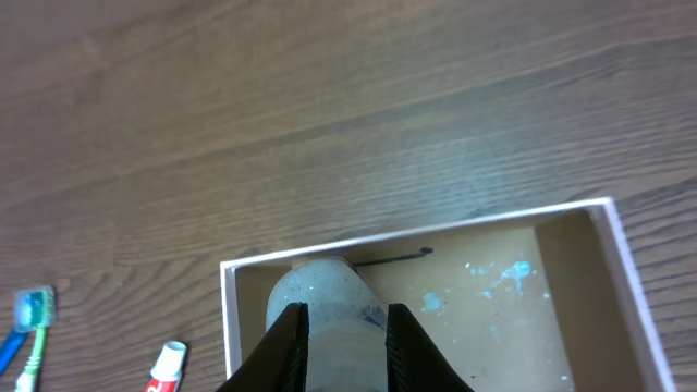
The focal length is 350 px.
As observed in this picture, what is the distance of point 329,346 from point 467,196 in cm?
18.9

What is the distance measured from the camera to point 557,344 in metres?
0.232

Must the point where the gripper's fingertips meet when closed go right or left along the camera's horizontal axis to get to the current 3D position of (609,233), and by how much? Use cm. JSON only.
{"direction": "right", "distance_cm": 11.4}

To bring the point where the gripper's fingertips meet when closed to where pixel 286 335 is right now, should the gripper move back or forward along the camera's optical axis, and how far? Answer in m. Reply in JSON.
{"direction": "back", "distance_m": 0.021}

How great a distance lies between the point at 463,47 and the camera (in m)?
0.287

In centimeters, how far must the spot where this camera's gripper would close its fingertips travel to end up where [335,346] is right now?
1.9

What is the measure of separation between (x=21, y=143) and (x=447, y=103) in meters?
0.429

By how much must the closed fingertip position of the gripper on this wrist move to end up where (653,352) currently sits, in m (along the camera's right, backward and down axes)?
(0.122, -0.044, 0.028)

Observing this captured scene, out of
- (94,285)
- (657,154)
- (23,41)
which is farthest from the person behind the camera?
(23,41)

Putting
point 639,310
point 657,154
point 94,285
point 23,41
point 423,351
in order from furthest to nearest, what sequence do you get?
point 23,41
point 94,285
point 657,154
point 639,310
point 423,351

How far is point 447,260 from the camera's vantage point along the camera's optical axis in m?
0.255

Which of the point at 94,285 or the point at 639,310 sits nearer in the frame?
the point at 639,310

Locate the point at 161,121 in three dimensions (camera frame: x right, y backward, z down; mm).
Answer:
(-175, -334, -70)

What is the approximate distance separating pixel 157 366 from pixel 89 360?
0.081 m

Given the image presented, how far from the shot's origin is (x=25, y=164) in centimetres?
35.9

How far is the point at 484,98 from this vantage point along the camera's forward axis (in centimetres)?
27.5

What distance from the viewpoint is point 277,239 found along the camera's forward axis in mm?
288

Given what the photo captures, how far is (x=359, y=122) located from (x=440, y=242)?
116mm

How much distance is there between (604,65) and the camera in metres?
0.261

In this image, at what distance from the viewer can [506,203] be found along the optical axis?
0.844 feet

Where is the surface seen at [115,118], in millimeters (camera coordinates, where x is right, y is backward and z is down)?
(-227, -346, -76)

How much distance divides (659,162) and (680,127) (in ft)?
0.095

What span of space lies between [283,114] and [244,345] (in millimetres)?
196

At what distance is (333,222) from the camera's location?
0.281 m

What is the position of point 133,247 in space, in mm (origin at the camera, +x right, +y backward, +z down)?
(-190, -314, 48)

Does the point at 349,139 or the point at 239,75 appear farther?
the point at 239,75

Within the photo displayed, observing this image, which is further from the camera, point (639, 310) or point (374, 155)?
point (374, 155)
